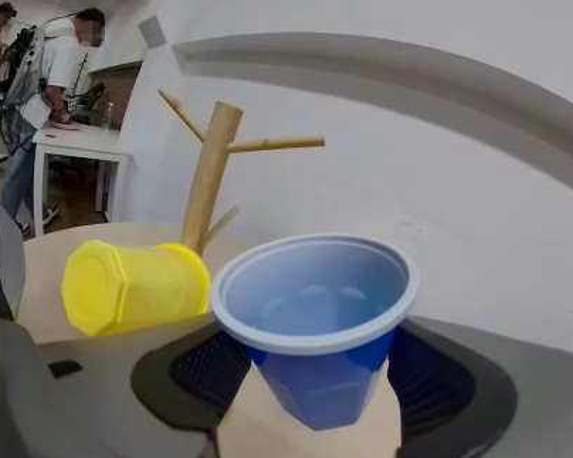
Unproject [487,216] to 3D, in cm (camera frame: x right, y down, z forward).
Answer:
(57.4, -2.1, 46.1)

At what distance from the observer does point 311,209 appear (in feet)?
2.524

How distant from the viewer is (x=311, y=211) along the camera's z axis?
2.527 feet

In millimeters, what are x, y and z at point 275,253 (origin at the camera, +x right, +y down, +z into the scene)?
(-5, 11, 101)

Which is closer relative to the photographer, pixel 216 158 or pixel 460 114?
pixel 216 158

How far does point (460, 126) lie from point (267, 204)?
74.7 cm

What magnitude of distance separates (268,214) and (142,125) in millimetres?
1110

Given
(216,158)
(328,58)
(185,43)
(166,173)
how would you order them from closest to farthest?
(216,158)
(328,58)
(185,43)
(166,173)

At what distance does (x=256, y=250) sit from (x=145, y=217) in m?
1.736

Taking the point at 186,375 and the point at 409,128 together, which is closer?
the point at 186,375

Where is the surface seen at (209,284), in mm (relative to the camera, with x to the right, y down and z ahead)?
(-59, 42, 161)

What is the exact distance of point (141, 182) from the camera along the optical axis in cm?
137.5

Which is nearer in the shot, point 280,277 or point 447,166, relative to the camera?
point 280,277

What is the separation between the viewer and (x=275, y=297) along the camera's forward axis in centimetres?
10.4

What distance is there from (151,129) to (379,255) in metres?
1.643

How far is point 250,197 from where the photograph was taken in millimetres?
924

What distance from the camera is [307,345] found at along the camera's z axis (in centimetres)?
5.2

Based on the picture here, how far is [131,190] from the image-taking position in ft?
4.470

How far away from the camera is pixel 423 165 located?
54.8cm

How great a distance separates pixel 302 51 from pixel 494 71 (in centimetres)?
68.9

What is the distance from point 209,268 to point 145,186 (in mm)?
1266

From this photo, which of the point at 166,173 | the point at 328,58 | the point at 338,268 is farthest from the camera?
the point at 166,173

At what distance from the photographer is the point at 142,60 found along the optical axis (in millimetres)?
1448
